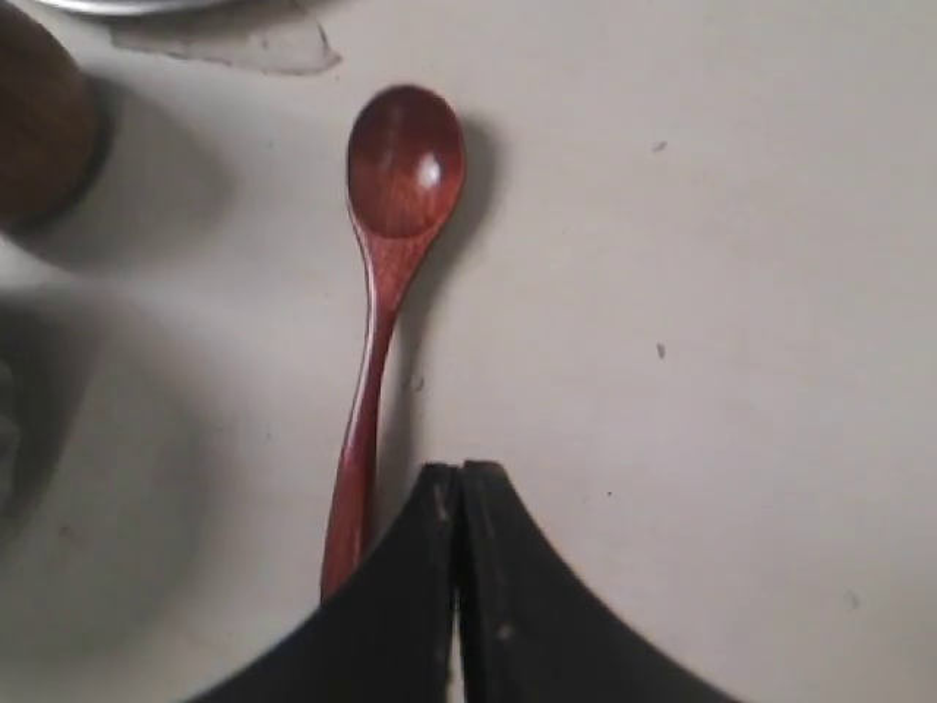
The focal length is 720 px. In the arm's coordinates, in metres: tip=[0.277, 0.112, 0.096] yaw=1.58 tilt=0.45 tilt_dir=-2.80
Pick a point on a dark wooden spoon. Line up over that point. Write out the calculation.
Dark wooden spoon: pixel (404, 145)
Spot straight below the gripper: (508, 447)
Error right in the picture ≈ -0.034 m
Error up in the picture ≈ 0.093 m
Picture right, in the arm's axes = (cos(yaw), sin(yaw)) = (cos(1.58), sin(1.58)) = (-0.009, 1.000)
Picture up, in the arm's axes = (-sin(yaw), cos(yaw)) = (-1.000, -0.009)
Move = error right × picture right + error up × picture up = -0.034 × (-0.009, 1.000) + 0.093 × (-1.000, -0.009) = (-0.093, -0.035) m
Target = tip + move = (0.277, 0.112) + (-0.093, -0.035) = (0.184, 0.077) m
Length of the move = √((-0.093)² + (-0.035)²) = 0.099 m
Lined up before the move (within 0.02 m)? 0.099 ≥ 0.02, so no
